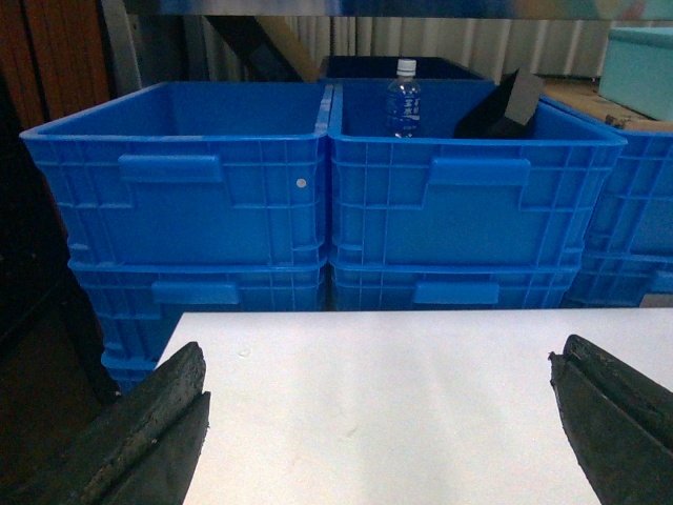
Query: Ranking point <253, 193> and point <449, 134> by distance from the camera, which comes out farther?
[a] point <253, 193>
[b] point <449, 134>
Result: [b] point <449, 134>
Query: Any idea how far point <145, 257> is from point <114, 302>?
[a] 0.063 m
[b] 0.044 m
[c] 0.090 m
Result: [c] 0.090 m
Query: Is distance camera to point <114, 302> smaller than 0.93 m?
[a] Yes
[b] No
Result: [a] Yes
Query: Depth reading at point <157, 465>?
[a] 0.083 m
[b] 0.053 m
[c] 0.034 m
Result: [a] 0.083 m
